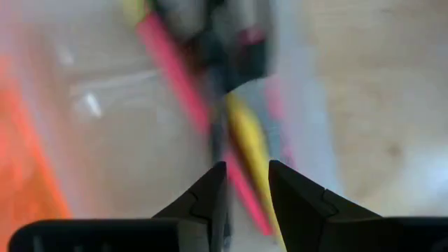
the pink pencil at pixel (155,37) L/R	left
fingertips to the pink pencil at pixel (155,37) along approach axis	4.0 cm
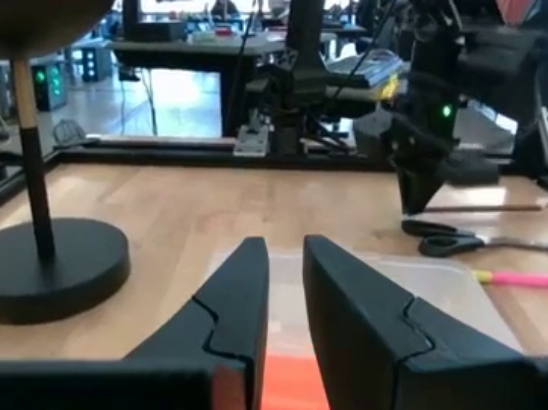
the pink pen at pixel (501,279) L/R	right
fingertips to the pink pen at pixel (501,279) along approach axis	30.0 cm
